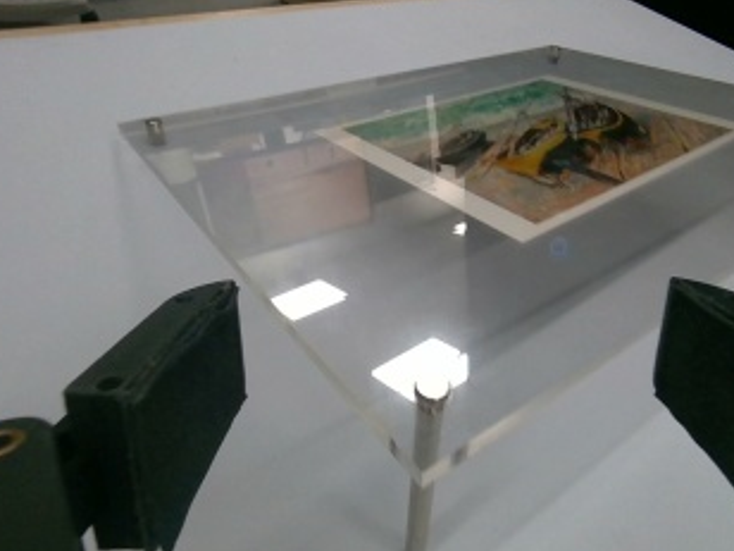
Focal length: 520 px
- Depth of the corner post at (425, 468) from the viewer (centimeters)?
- 10.8 cm
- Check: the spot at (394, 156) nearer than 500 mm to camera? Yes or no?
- yes
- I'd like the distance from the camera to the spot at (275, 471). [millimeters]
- 161 mm
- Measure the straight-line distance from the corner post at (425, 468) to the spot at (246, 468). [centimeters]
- 7.5 cm
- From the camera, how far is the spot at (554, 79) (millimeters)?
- 321 mm
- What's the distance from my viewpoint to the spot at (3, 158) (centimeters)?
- 24.8 cm
